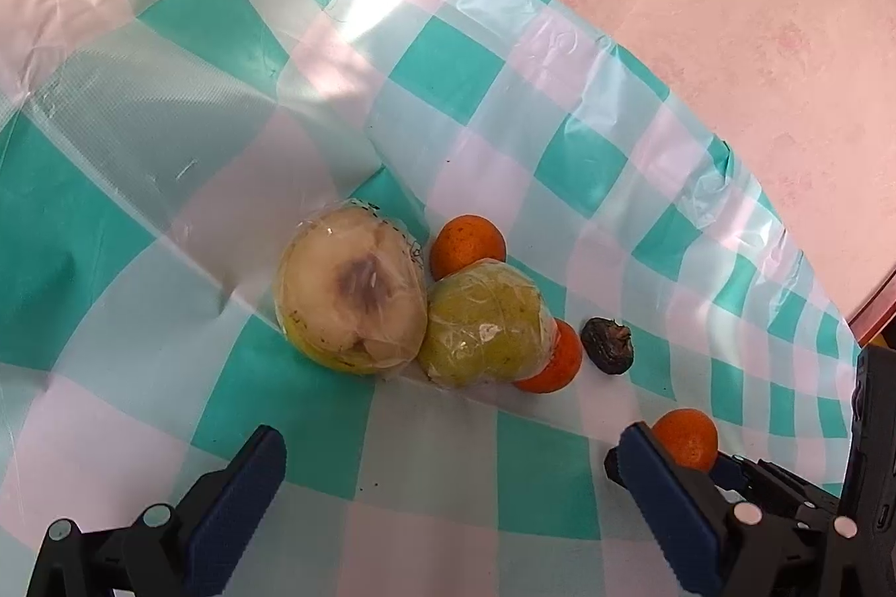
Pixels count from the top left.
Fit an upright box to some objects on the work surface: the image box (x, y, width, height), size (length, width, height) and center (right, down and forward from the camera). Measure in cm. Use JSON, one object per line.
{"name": "plastic-wrapped green pomelo", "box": [274, 200, 153, 174], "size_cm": [5.6, 5.1, 4.3], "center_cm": [-3.6, 0.1, 14.6]}

